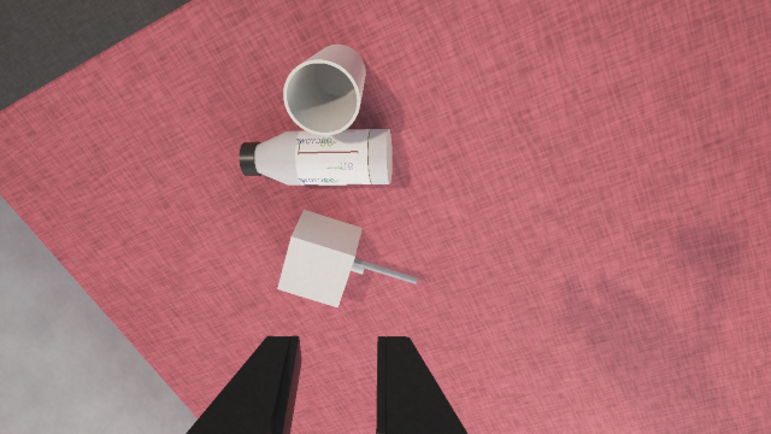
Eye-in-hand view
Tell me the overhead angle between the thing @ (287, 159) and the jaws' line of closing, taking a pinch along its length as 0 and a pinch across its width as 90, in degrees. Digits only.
4
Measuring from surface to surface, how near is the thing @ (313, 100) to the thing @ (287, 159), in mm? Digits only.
21
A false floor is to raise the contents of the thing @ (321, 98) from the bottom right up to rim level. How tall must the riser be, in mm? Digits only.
72
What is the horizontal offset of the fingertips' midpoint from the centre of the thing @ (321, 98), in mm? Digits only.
72
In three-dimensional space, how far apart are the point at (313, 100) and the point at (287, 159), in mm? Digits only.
54
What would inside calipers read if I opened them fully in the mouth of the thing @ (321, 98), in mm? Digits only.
52
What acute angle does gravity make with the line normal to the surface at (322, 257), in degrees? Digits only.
0
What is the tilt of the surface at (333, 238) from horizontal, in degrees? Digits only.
90
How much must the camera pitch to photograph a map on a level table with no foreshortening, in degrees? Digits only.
30
